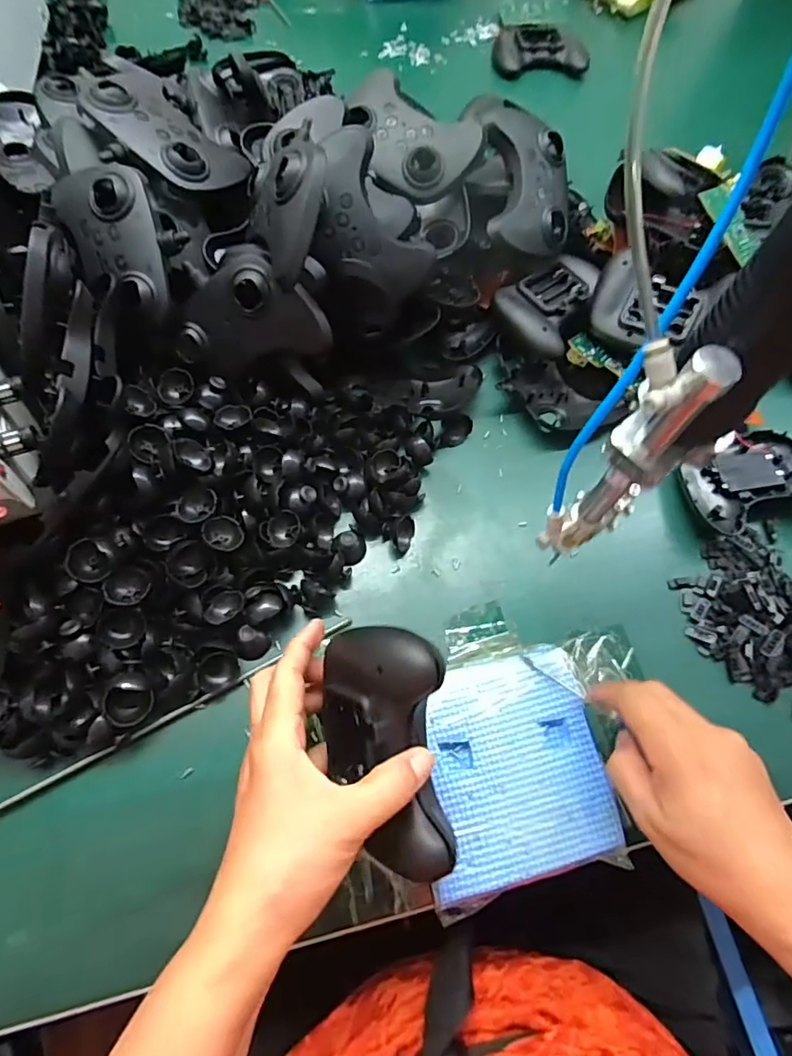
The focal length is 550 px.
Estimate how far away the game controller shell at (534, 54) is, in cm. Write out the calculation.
Endpoints: (491, 55), (589, 54)
Actual size ≈ 13.0 cm
Size in the image = sqrt((589 - 491)^2 + (55 - 54)^2) = 98 px
Distance = focal length * actual size / size in the image = 550 * 13.0 / 98 = 73.0 cm
